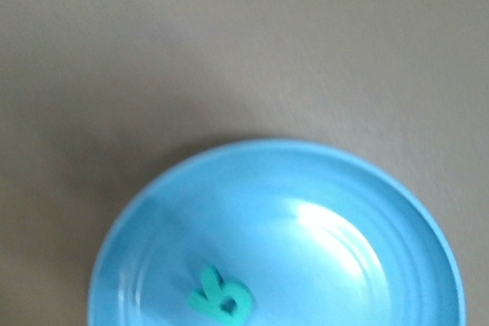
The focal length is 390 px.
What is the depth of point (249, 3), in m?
0.196
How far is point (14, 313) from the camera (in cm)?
23.1
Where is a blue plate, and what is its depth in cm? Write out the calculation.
Location: (347, 266)
Endpoints: (103, 246), (463, 296)
Apparent size = √((463 − 103)² + (296 − 246)²) = 363 px
Physical size ≈ 18.4 cm
Distance = focal length × physical size / apparent size = 390 × 18.4 / 363 = 19.8 cm
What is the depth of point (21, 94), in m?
0.207
